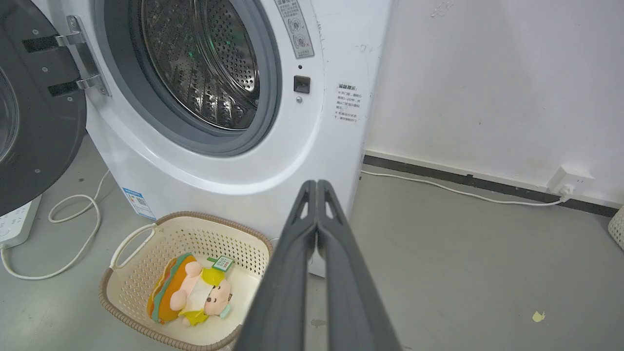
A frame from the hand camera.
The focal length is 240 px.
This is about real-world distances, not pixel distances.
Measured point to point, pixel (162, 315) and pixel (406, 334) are 519 mm apart.
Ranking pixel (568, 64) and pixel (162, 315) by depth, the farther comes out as pixel (568, 64).
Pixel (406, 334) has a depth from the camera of 515 mm.
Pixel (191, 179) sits 515 mm from the camera.
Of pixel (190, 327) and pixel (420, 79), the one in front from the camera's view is pixel (190, 327).
